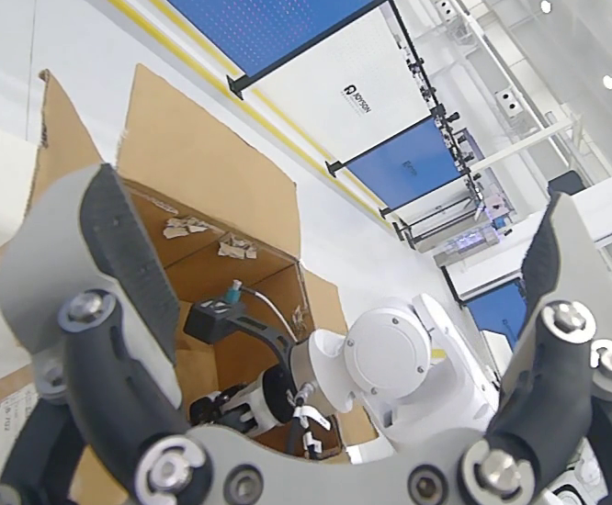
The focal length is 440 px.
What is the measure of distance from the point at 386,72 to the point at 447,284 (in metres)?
4.814

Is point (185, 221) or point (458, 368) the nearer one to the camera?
point (458, 368)

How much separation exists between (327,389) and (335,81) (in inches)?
111.93

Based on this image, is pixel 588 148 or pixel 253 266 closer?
pixel 253 266

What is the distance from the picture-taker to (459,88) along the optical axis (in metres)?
8.178

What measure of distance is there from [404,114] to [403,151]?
1.913 feet

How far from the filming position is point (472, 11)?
816.5 cm

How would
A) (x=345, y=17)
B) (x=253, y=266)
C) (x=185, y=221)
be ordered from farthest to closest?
(x=345, y=17) → (x=253, y=266) → (x=185, y=221)

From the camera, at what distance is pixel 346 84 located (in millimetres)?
2988

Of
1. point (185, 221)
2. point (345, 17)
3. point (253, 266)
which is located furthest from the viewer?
point (345, 17)

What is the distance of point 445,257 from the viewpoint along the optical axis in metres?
6.949

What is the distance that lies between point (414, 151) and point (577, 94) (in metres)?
6.049

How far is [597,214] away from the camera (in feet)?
19.968

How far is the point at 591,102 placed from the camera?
765.3 centimetres

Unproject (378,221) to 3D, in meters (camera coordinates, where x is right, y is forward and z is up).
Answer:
(0.804, 4.834, 0.340)

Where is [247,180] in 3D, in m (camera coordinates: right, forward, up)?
(-0.071, 0.540, 0.089)

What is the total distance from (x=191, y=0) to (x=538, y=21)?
8.816m

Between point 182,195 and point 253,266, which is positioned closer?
point 182,195

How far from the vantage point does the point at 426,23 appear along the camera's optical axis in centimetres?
800.7

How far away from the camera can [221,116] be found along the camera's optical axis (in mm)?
2462

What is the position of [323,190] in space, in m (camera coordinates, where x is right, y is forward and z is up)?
(0.147, 3.623, 0.515)

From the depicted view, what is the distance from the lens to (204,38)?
8.237ft

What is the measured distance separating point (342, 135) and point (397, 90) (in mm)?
598
